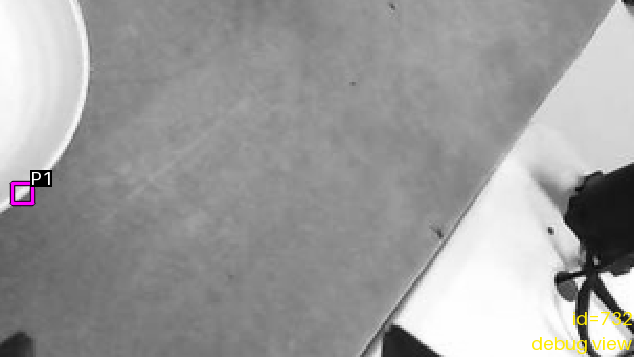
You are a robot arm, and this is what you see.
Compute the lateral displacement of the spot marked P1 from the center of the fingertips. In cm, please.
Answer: left: 7.6 cm
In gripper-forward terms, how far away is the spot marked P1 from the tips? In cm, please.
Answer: approximately 17.5 cm
